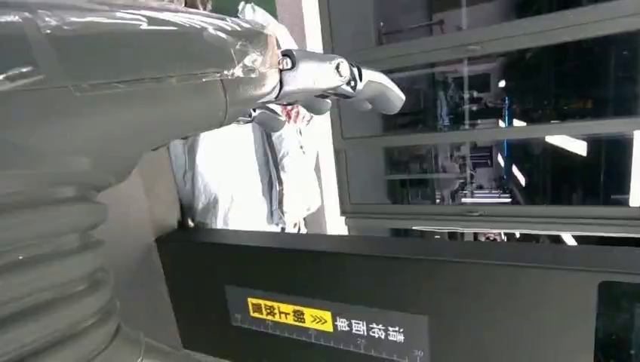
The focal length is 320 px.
[request] Which is more close to camera, the point at <486, 276> or the grey parcel located at <241, 176>?
[reply] the point at <486, 276>
[request] Can you tell how far the point at <467, 335> is from the camera?
[reply] about 236 mm
[request] Depth of the point at <422, 317> from the viewer?
[reply] about 248 mm
[request] the depth at the point at <281, 147>?
[reply] about 490 mm
